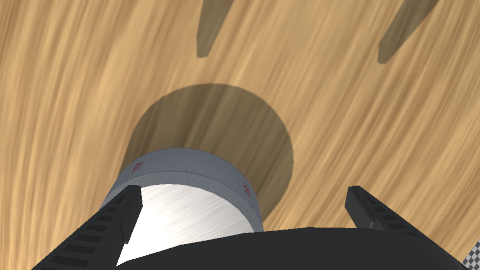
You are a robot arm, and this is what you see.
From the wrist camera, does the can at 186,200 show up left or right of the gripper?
left

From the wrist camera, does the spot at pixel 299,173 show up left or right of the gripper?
right

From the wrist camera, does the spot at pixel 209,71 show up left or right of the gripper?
left

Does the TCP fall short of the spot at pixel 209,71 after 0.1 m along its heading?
no

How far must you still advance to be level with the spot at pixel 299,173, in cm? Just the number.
4.9

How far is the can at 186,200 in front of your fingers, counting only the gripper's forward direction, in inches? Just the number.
0.5

